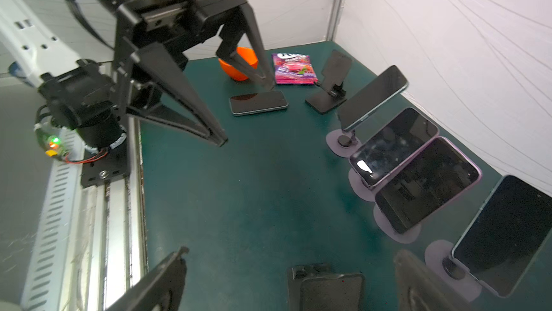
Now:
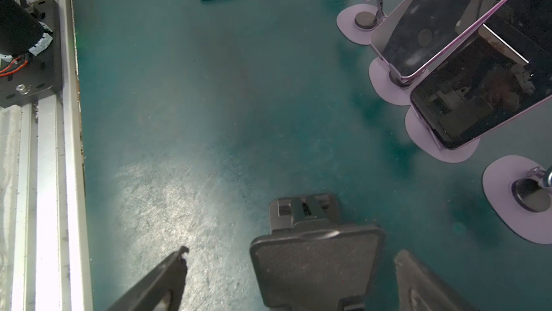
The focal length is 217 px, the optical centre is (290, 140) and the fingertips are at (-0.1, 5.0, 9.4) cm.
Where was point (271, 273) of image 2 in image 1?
[308, 301]
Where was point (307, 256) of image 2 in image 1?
[327, 290]
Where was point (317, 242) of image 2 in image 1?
[333, 280]
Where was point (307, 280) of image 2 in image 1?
[325, 309]
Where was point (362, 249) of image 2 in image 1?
[354, 287]
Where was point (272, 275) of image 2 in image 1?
[308, 303]
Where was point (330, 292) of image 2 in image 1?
out of view
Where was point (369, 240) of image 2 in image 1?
[358, 280]
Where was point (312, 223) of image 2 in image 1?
[327, 274]
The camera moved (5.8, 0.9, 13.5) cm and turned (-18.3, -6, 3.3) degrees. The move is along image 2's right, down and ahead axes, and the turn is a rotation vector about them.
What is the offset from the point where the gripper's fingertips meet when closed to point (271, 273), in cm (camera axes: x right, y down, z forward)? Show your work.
In image 1: (308, 301)
Lens distortion: small, but non-square pixels can throw off triangulation
Estimated depth ≈ 11.6 cm
Right of the camera ≈ -1.1 cm
Down from the camera ≈ 6.7 cm
Offset = (right, down, depth) − fingertips = (-1.1, 6.7, 11.6) − (-0.1, 5.0, 9.4) = (-1.0, 1.7, 2.2) cm
Would closing now pinch that exact spot? no
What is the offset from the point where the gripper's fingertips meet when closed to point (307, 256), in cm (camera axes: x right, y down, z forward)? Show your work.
In image 1: (327, 290)
Lens distortion: small, but non-square pixels can throw off triangulation
Estimated depth ≈ 11.0 cm
Right of the camera ≈ 0.8 cm
Down from the camera ≈ 5.5 cm
Offset = (right, down, depth) − fingertips = (0.8, 5.5, 11.0) − (-0.1, 5.0, 9.4) = (0.9, 0.5, 1.6) cm
Would closing now pinch that exact spot? maybe
